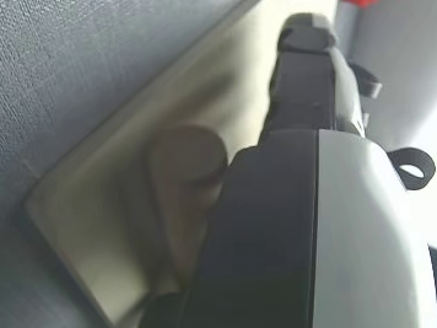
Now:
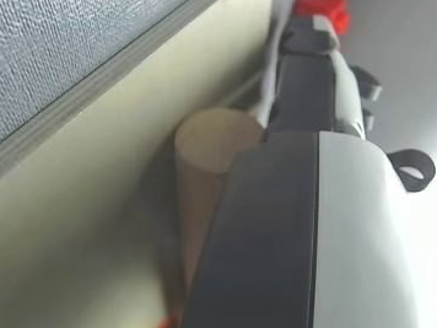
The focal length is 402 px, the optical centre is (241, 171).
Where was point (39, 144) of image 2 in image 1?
[263, 1]
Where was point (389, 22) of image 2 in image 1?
out of view
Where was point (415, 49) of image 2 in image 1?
out of view
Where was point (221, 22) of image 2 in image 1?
out of view
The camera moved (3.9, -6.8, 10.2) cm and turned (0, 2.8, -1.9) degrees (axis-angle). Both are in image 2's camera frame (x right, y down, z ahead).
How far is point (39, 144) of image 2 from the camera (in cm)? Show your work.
In image 1: (263, 1)
Lens distortion: small
With the camera's turn undone = (263, 1) rotated by (0, -2.8, 1.9) degrees = (249, 2)
Shift in x = 249 - 39 = 210 px
Pixels from centre = 249 - 241 = 8 px
Depth = (focal length * move right - pixels from centre * move ahead) / shift = (402 * 3.9 - 8 * 10.2) / 210 = (1567.8 - 81.6) / 210 = 1486.2 / 210 = 7.1 cm
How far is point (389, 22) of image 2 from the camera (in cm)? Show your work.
In image 1: out of view, so can't triangulate
Depth ~ 21.4 cm
